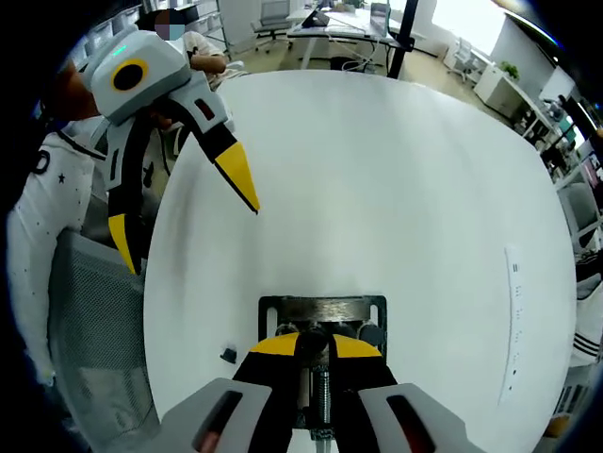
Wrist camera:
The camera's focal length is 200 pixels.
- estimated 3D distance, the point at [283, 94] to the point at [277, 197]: 10 inches
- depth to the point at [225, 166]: 5 inches
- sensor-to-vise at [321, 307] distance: 6 inches
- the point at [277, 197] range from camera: 10 inches
